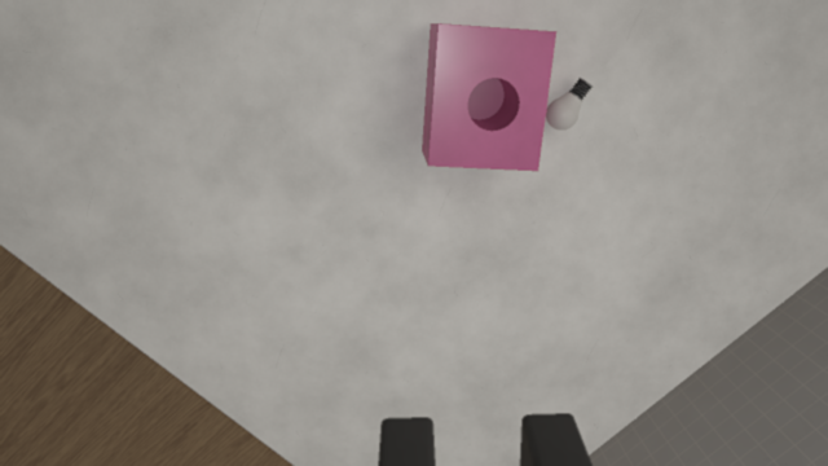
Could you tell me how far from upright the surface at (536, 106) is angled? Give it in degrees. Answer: about 90°
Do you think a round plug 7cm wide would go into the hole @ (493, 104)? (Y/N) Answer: N
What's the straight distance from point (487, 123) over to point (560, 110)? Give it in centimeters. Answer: about 6cm
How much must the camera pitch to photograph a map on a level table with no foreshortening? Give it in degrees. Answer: about 19°
